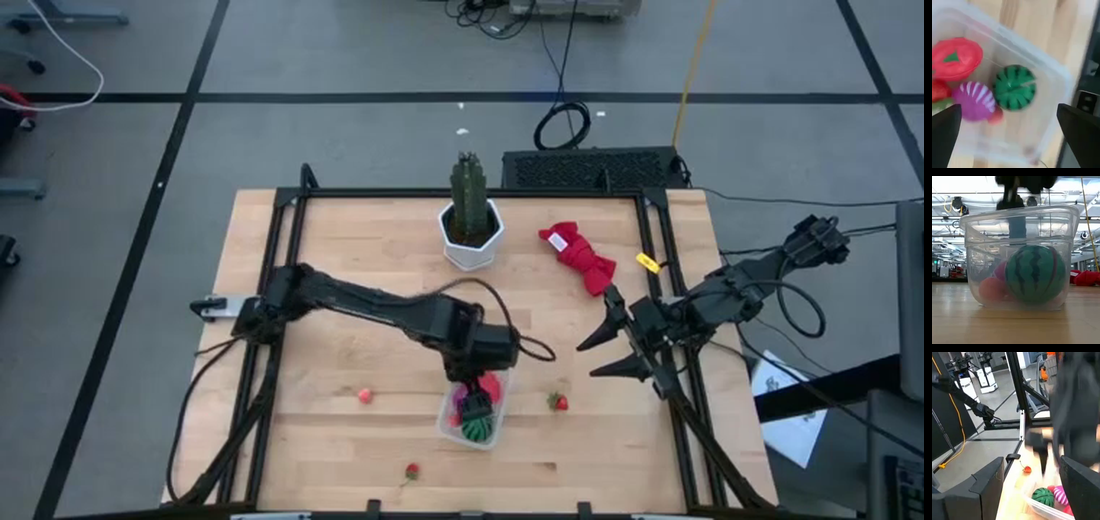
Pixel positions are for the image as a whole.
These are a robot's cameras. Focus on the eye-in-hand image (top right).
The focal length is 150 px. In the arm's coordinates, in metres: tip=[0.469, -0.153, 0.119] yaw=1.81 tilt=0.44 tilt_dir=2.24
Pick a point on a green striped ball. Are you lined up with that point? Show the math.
Green striped ball: pixel (1015, 87)
Going straight down, the gripper lands at: (980, 91)
Gap right in the picture ≈ 0.043 m
Gap up in the picture ≈ 0.003 m
Picture right, in the arm's axes = (cos(yaw), sin(yaw)) = (cos(1.81), sin(1.81)) = (-0.237, 0.972)
Picture up, in the arm's axes = (-sin(yaw), cos(yaw)) = (-0.972, -0.237)
Move = gap right · picture right + gap up · picture up = 0.043 · (-0.237, 0.972) + 0.003 · (-0.972, -0.237) = (-0.013, 0.041) m
Goal = tip + move = (0.469, -0.153) + (-0.013, 0.041) = (0.456, -0.112) m
Distance to move = √((-0.013)² + 0.041²) = 0.043 m
Lined up (within 0.02 m)? 0.043 ≥ 0.02, so no
